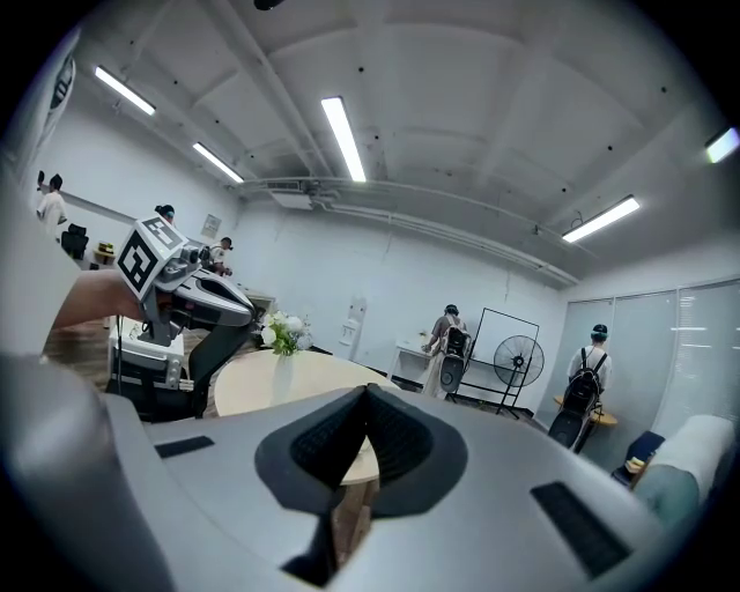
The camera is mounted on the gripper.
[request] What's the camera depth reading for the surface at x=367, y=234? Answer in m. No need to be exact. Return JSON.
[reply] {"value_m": 3.2}
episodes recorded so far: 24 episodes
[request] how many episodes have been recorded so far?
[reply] 24 episodes have been recorded so far.
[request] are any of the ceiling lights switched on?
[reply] yes, the ceiling lights are on.
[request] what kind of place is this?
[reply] a large indoor workspace with white walls
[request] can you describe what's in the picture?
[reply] a fisheye view over a gray gripper with dark jaws shows a room with a rounded table, some flowers, a big black fan and several people, some wearing backpacks.
